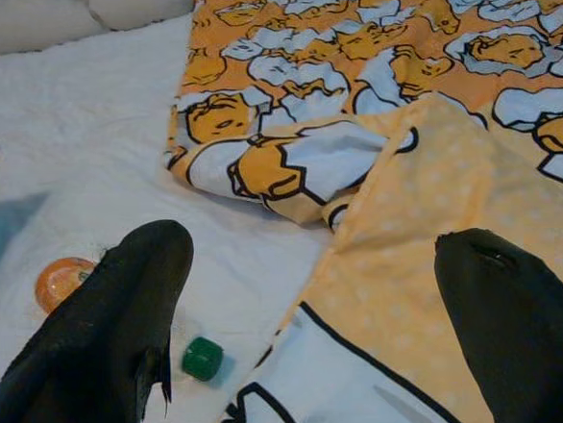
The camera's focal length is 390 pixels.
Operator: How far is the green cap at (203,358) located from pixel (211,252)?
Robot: 13.7cm
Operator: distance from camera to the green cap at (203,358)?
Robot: 29.3cm
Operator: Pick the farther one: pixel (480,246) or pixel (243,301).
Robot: Pixel (243,301)
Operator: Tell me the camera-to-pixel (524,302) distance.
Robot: 6.9cm
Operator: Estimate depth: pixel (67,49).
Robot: 98.9cm
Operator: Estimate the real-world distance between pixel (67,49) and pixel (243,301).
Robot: 93.6cm
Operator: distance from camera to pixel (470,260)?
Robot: 8.6cm
